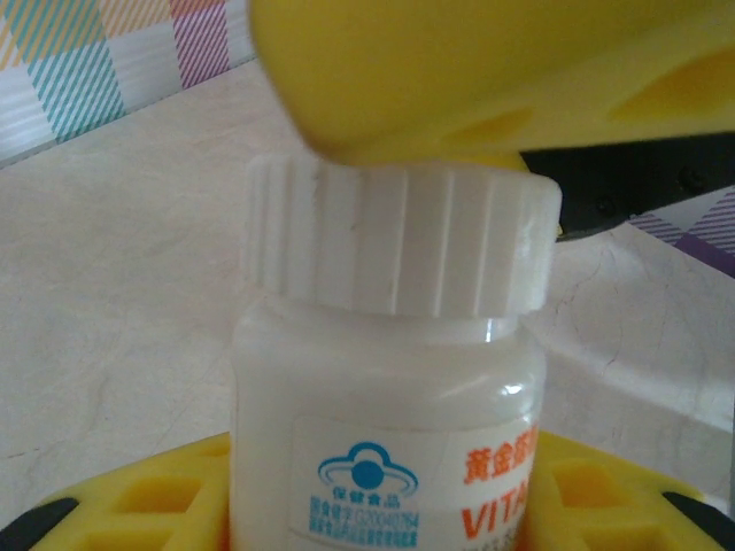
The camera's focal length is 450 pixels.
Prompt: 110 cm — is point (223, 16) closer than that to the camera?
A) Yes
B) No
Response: A

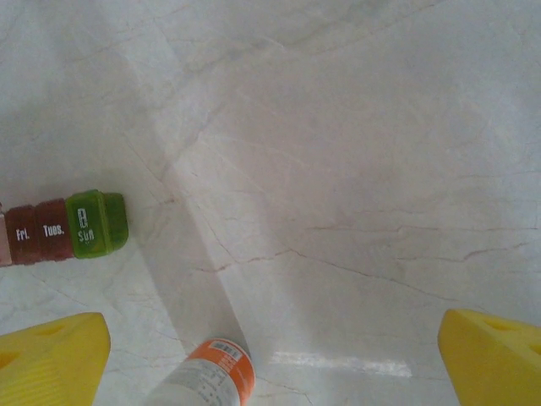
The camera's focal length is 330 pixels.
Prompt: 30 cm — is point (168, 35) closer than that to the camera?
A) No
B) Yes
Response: B

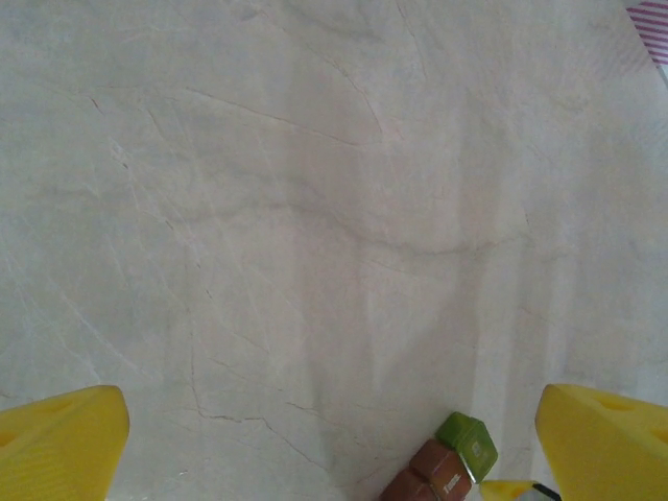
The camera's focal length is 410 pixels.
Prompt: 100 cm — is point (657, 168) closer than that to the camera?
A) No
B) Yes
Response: B

